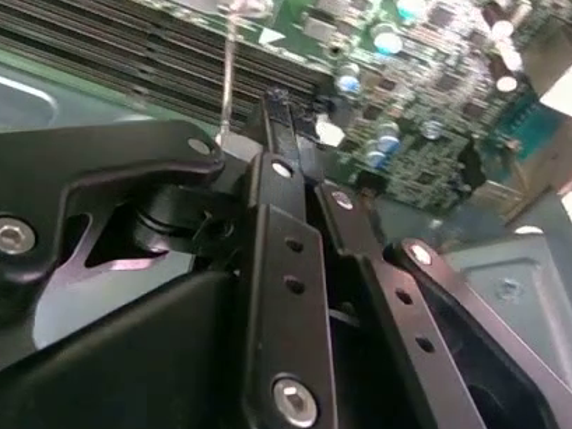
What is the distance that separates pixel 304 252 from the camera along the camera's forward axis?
0.304 feet

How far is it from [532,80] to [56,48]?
167 millimetres

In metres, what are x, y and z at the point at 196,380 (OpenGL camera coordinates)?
(-0.011, -0.020, -0.070)

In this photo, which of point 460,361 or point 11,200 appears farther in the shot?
point 460,361

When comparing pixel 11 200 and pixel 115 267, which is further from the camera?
pixel 115 267

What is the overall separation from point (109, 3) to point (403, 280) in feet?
0.470

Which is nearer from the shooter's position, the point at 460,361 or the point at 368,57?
the point at 460,361

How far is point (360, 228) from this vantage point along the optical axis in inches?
4.62

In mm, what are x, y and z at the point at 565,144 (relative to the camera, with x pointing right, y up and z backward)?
(96, 24, -198)

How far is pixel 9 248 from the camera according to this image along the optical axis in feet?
0.218

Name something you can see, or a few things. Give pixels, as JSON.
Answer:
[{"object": "thin wire socket lever", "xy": [231, 31]}]

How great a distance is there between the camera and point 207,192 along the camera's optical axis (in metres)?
0.107

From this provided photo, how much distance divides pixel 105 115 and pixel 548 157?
0.165 m

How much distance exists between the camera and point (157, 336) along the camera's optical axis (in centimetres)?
7.2

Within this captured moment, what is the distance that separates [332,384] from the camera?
70mm

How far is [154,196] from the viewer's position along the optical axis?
102mm

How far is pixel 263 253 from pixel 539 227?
0.480 ft

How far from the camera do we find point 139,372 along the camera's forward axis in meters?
0.066
